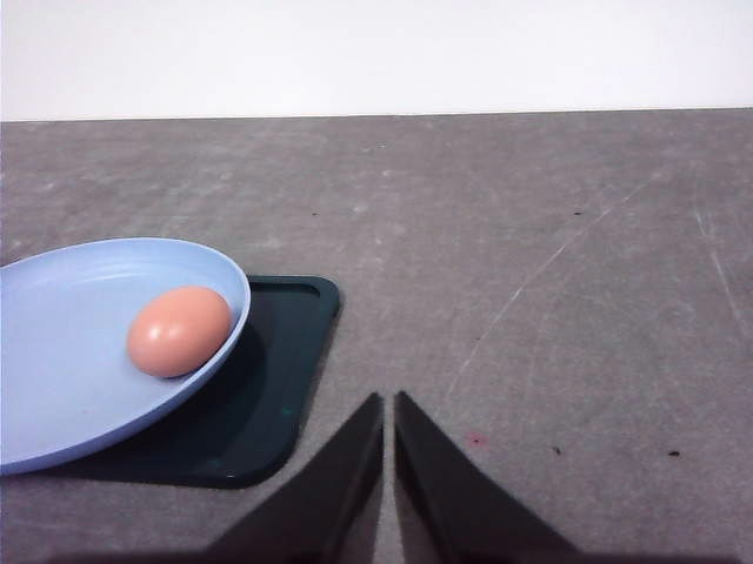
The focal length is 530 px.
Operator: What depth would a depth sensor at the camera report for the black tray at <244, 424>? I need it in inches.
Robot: 10.6 inches, roughly.
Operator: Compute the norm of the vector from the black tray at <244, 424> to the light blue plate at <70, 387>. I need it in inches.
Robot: My estimate is 4.2 inches.
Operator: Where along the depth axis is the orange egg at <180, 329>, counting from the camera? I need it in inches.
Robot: Roughly 10.9 inches from the viewpoint.
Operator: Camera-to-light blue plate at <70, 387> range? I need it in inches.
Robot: It's roughly 11.5 inches from the lens.
